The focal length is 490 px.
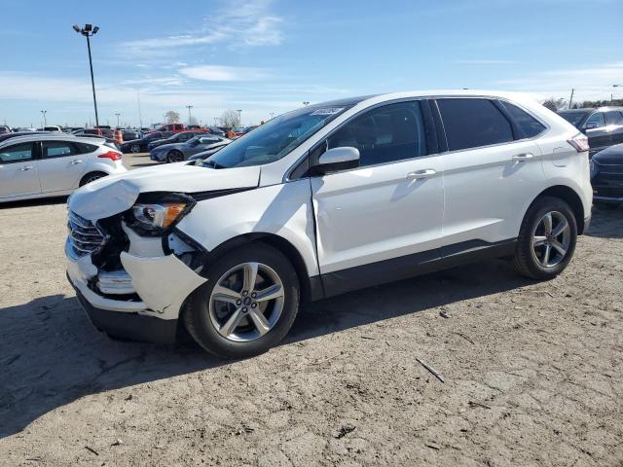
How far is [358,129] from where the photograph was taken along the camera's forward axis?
3891 mm

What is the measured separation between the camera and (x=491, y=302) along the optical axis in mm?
4422

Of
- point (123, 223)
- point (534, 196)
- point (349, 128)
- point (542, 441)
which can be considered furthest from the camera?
point (534, 196)

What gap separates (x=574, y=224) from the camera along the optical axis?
484 cm

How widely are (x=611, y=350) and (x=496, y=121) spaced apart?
7.15 ft

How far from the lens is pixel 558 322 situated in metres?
3.94

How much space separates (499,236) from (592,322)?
1008 mm

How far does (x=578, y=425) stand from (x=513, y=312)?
1.60 meters

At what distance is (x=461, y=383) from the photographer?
309cm

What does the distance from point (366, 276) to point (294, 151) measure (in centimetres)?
110

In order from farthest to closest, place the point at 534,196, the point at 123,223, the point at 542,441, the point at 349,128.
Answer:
1. the point at 534,196
2. the point at 349,128
3. the point at 123,223
4. the point at 542,441

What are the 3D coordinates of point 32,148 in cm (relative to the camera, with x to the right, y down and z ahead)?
(-604, -184, 1070)

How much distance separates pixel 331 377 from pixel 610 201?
680 cm

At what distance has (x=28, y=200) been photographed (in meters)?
11.5

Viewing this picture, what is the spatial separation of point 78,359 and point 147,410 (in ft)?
3.12

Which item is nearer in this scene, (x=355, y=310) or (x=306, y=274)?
(x=306, y=274)

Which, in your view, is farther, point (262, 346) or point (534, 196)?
point (534, 196)

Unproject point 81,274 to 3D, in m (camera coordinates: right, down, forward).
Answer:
(-1.58, 0.28, 3.40)

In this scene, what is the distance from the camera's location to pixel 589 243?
6.30 metres

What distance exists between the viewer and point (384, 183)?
379 cm

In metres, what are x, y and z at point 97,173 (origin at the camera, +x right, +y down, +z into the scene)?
(-4.84, -1.36, 11.20)

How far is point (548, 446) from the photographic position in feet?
8.12

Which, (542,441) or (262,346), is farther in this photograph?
(262,346)
